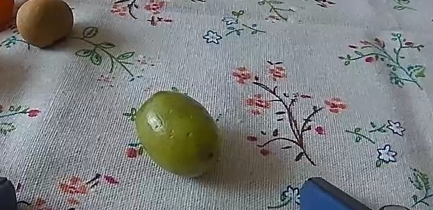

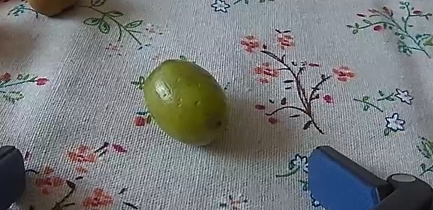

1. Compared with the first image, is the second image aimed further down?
yes
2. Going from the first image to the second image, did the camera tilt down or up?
down
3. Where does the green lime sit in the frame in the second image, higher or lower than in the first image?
higher
